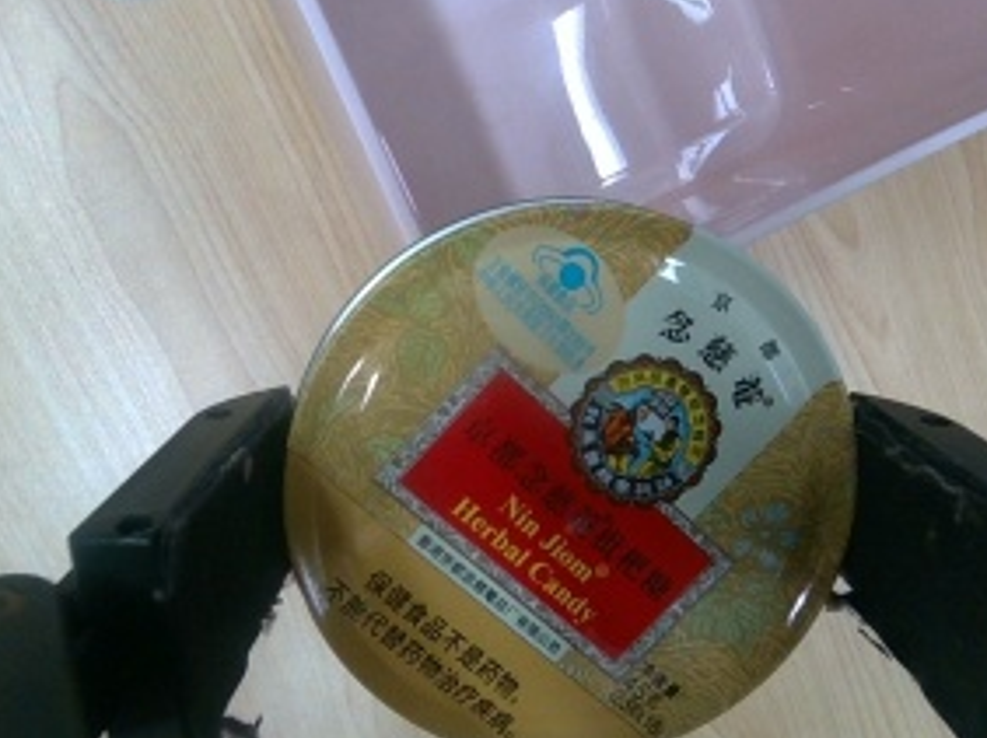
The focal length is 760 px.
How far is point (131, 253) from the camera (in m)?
0.236
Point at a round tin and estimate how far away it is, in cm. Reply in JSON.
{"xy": [572, 466], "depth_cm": 8.4}
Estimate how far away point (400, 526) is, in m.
0.085
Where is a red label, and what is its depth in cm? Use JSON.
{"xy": [596, 554], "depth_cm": 8.6}
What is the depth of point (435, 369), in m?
0.082
